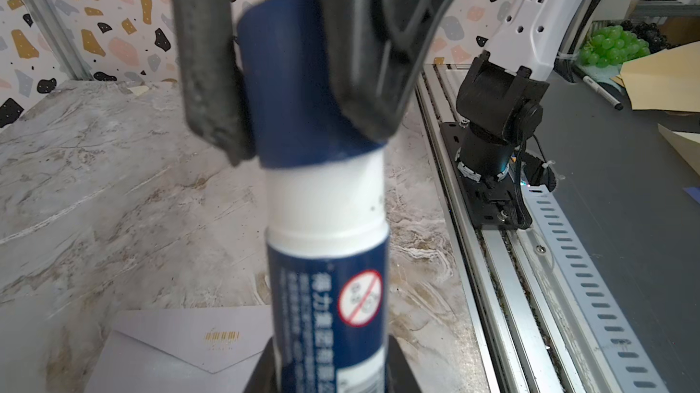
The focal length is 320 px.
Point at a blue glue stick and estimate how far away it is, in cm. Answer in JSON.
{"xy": [322, 163], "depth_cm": 5.2}
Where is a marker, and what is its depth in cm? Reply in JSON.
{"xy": [591, 83], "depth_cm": 61.6}
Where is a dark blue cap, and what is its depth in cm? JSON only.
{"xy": [303, 131], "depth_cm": 5.1}
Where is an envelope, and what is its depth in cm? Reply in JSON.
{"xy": [178, 357], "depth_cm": 29.6}
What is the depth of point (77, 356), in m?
0.297
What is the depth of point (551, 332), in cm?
30.9
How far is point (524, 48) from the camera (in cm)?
33.2
